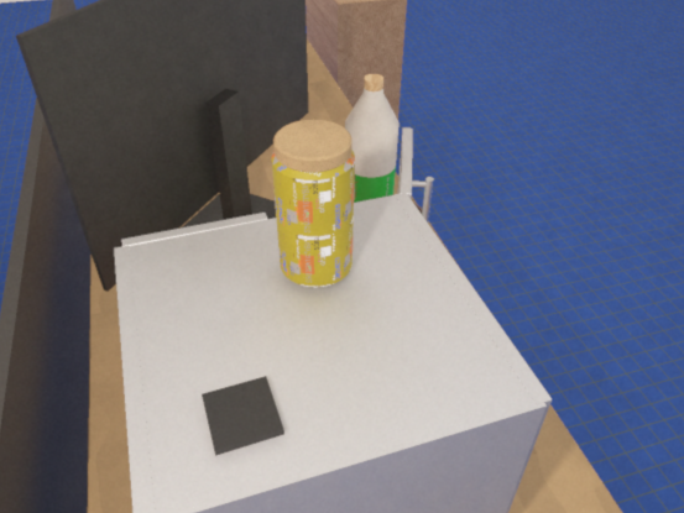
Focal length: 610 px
Using depth, how far is the tile near (241, 415) from the monitor near (173, 93)? In meters, please. Just the number.
0.551
Depth-wise, which is further back, the monitor near (173, 93) or the jar near (314, 202)?
monitor
Find the real distance, not the image one, between the jar near (314, 202) and the spot at pixel (99, 432). In meters, please. Just the number.
0.507
Depth ordering question: the tile near (241, 415) in front of the spot at pixel (365, 195) relative to the camera?
yep
Am I right that the spot at pixel (449, 409) is closer to the camera than the spot at pixel (212, 207), or not?
yep
Can you tell how far the spot at pixel (445, 375) is from the camera? In meters, please. Just the number.
0.533
How much farther away does the spot at pixel (377, 183) sit than the spot at pixel (450, 417)? In meters, please. Just the number.
0.525
